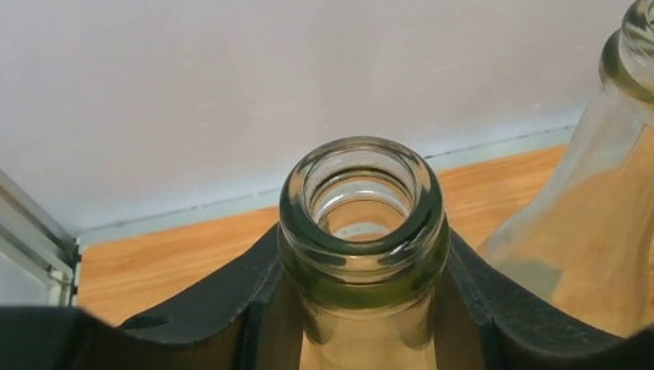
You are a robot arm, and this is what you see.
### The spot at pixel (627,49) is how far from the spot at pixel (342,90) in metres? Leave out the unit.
0.291

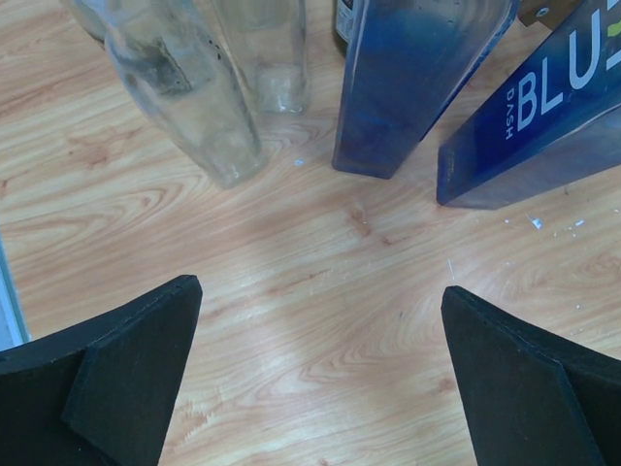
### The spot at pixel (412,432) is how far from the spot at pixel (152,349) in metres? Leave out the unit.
0.329

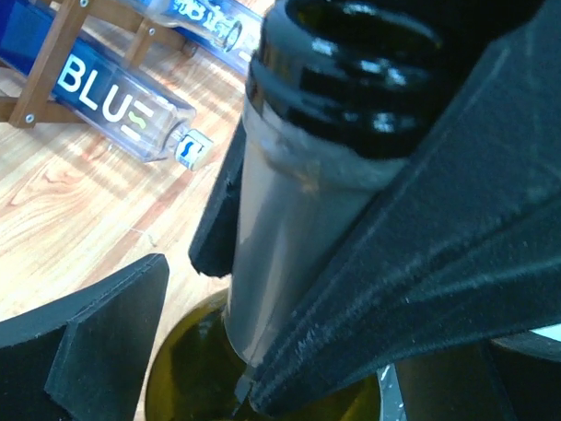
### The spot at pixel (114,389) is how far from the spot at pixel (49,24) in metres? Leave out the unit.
0.376

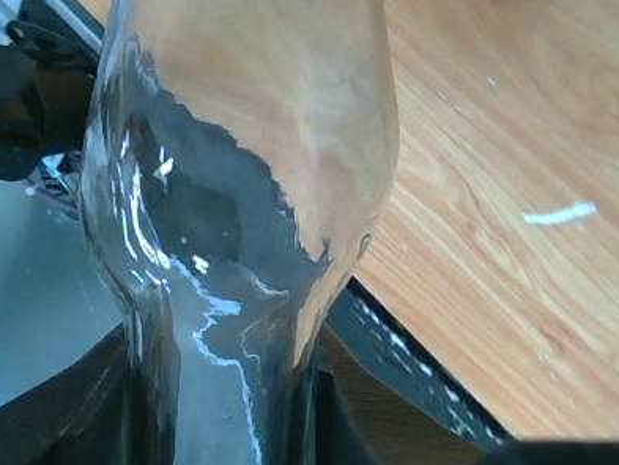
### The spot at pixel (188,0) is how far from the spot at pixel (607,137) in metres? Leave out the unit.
0.273

